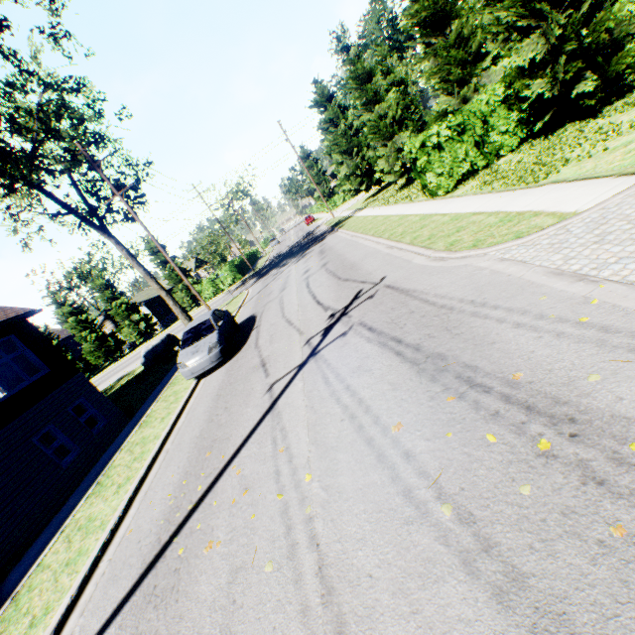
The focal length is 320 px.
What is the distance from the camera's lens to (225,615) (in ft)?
11.0

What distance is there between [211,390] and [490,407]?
27.6 ft

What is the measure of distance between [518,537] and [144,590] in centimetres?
480

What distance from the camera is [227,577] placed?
12.3 feet

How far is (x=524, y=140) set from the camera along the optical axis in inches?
574

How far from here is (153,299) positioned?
158 ft

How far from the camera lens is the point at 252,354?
10.7 m

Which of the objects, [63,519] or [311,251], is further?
[311,251]

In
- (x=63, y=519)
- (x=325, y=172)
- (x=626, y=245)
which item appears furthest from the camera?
(x=325, y=172)

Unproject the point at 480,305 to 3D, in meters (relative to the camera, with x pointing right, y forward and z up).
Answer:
(2.82, 5.49, 0.21)

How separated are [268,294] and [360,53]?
59.4ft

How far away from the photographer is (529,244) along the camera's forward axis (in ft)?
20.7

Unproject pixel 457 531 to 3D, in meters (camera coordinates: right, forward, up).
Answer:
(1.23, 2.78, -1.87)

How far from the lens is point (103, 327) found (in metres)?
45.8

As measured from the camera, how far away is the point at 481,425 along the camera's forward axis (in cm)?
352

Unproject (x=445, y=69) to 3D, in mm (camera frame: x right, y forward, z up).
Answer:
(7411, 18312, 14278)

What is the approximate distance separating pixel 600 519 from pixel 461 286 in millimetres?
4706

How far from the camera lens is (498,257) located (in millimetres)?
6582

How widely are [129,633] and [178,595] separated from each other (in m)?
0.71

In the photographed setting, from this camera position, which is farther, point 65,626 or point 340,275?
point 340,275

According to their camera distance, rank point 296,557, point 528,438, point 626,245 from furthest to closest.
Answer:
point 626,245 > point 296,557 > point 528,438

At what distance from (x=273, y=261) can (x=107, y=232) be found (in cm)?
1853

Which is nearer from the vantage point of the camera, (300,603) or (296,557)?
(300,603)
